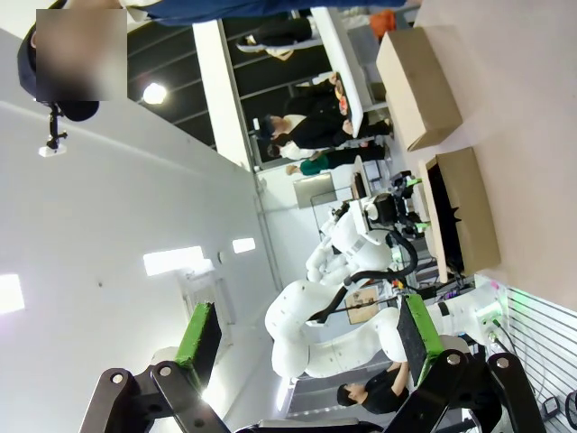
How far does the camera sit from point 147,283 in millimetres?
2321

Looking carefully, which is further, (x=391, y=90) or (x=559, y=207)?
(x=391, y=90)

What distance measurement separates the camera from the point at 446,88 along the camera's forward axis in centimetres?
58.3

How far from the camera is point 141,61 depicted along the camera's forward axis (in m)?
5.357

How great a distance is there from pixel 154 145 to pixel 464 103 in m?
2.901

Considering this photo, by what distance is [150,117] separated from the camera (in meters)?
2.905

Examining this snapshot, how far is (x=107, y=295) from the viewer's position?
1.883 metres

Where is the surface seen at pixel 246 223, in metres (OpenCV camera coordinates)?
(-0.623, -0.011, 4.838)

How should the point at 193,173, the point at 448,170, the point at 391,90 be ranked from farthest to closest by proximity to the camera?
the point at 193,173, the point at 391,90, the point at 448,170

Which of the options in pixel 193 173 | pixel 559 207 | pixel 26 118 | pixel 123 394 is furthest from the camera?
pixel 193 173

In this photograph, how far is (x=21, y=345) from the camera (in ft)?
3.755

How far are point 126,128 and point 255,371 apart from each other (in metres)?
3.015

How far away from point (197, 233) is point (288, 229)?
2509 millimetres

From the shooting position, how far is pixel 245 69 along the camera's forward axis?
572.3cm

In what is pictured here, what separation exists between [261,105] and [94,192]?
4.400 meters

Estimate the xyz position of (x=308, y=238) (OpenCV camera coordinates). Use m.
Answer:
(0.347, 0.251, 5.629)

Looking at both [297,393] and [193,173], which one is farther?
[297,393]

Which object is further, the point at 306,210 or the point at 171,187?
the point at 306,210

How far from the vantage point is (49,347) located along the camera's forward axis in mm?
1317

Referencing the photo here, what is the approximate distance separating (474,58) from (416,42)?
19.2cm

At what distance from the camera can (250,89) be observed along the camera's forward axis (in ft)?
18.925

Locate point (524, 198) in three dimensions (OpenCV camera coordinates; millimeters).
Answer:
(375, -41, 427)

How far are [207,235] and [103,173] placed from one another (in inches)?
62.04
